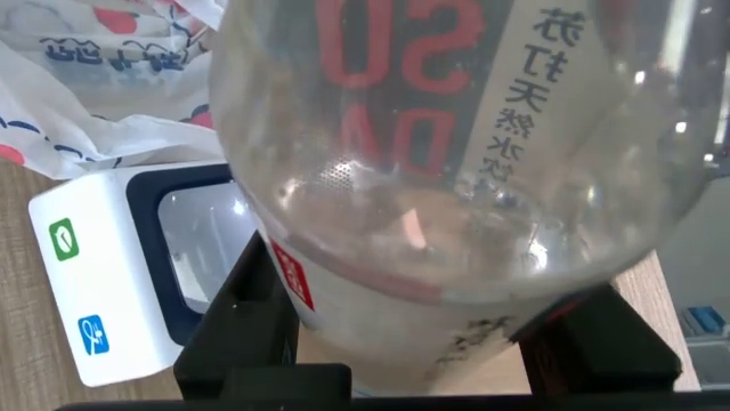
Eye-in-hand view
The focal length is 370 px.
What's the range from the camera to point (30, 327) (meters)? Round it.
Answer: I'd say 0.17 m.
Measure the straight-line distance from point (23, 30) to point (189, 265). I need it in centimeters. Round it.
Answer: Around 16 cm.
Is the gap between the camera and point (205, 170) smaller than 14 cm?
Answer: no
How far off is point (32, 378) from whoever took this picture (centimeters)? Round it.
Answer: That's 17 cm.
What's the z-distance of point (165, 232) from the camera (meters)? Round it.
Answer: It's roughly 0.18 m from the lens.
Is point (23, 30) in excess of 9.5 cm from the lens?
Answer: yes
